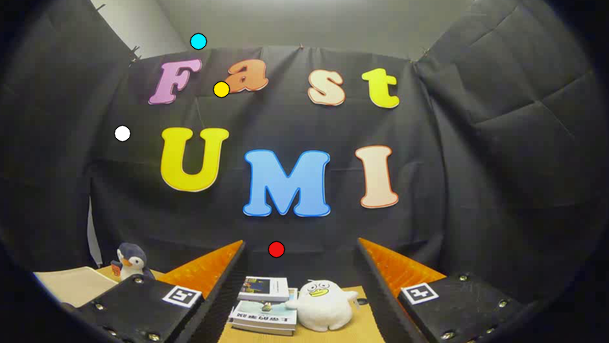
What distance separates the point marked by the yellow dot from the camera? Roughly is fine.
925 millimetres
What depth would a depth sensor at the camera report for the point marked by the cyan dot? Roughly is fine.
1712 millimetres
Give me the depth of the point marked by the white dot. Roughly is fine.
806 millimetres
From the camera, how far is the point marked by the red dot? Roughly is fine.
818 millimetres
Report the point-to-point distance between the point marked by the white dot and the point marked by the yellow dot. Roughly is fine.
622 millimetres
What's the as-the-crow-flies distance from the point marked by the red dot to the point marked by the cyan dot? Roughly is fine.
2424 millimetres
